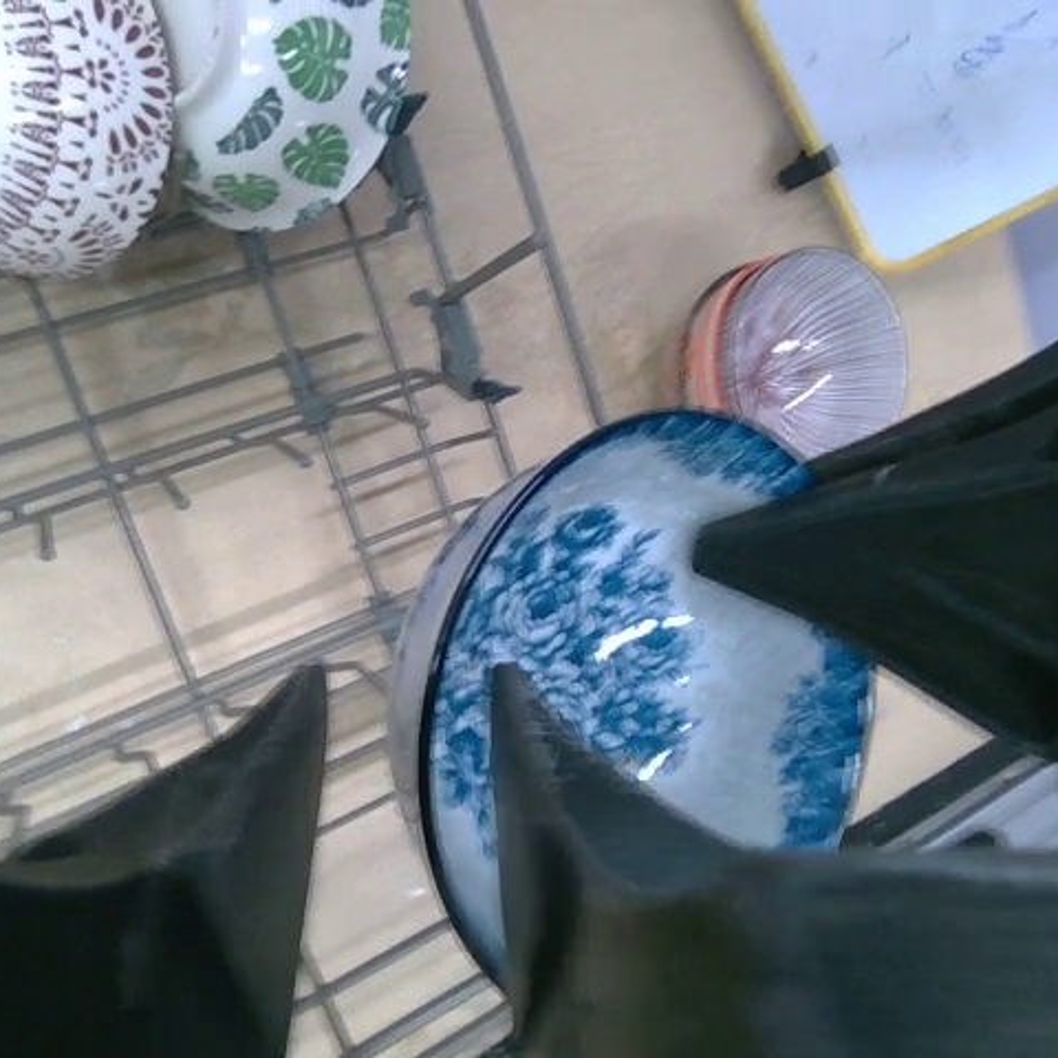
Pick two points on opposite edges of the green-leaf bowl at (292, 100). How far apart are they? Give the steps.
Real size ≈ 7.9 cm
Edge pixels: (179, 116), (411, 116)
Size in pixels = 411 − 179 = 232 px
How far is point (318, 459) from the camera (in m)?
0.409
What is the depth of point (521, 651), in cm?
19.1
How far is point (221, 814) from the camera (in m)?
0.083
